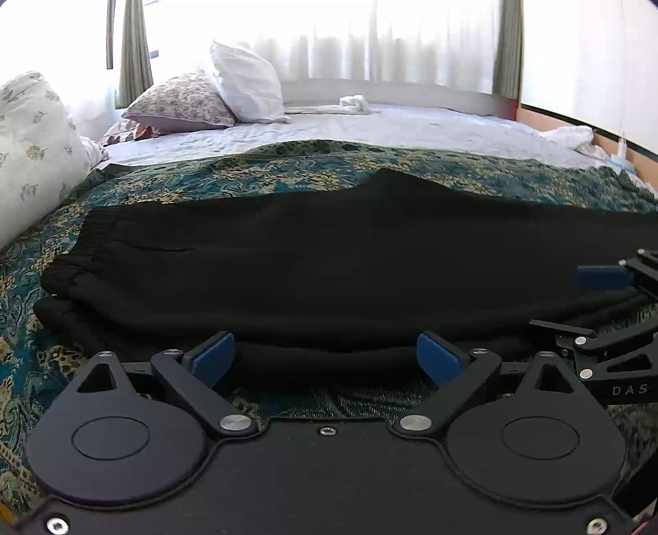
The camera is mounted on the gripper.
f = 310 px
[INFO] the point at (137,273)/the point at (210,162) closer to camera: The point at (137,273).
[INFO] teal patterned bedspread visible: YES.
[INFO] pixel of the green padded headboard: Not in frame.
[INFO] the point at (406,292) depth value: 22.1 centimetres.
